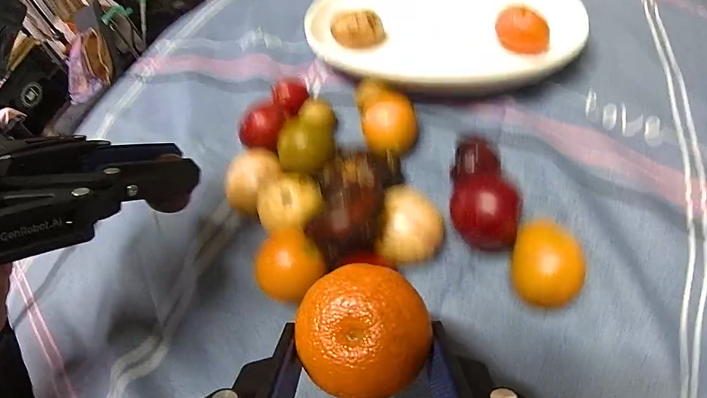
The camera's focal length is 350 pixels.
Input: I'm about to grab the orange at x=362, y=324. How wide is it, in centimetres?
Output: 4.2 centimetres.
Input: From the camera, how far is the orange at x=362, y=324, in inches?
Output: 3.9 inches.
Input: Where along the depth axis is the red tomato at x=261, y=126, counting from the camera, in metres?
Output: 0.224 metres.
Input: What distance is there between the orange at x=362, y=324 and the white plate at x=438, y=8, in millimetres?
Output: 326 millimetres.
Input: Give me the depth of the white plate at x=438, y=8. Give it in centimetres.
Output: 28.7 centimetres.
